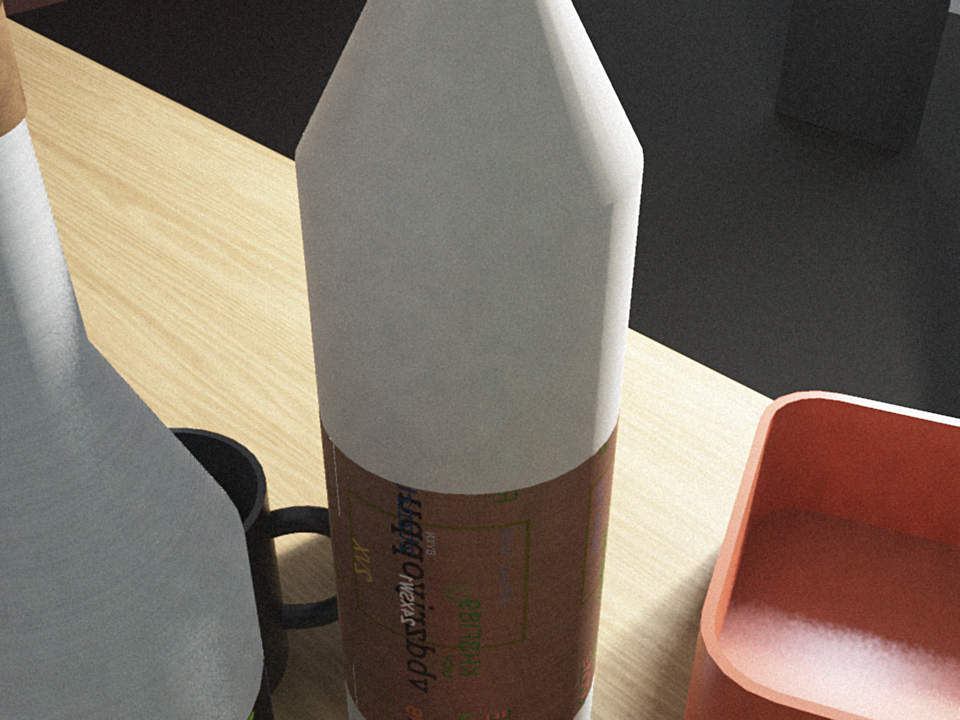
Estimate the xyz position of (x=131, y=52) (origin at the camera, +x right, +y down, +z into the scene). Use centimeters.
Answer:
(-92.3, -81.4, 302.4)

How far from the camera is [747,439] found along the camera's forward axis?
563 millimetres

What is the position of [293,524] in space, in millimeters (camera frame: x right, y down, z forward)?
(-67, 59, 408)

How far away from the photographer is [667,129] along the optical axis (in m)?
2.638

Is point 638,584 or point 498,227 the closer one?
point 498,227

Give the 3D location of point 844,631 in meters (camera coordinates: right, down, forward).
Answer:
(0.147, 0.109, 0.459)

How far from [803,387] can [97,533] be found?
1726 mm

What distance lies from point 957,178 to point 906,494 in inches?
85.19

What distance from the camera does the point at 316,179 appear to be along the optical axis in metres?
0.270

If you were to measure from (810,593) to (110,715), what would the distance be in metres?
0.337

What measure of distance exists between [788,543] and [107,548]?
1.181ft

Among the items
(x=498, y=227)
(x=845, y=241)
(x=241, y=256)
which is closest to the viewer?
(x=498, y=227)

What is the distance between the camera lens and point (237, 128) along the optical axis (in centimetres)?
263.2

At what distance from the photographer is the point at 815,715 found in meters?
0.351

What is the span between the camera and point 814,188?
94.40 inches

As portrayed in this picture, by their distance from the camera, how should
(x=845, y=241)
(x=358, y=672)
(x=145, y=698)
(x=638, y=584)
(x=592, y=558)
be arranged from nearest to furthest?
(x=145, y=698) < (x=592, y=558) < (x=358, y=672) < (x=638, y=584) < (x=845, y=241)

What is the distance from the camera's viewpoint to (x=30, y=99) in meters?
0.904

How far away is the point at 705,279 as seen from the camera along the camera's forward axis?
2.097 meters

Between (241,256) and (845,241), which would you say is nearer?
(241,256)

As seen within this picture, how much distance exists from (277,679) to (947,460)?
11.31 inches

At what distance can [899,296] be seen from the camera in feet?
6.732

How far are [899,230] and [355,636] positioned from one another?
2.110 meters
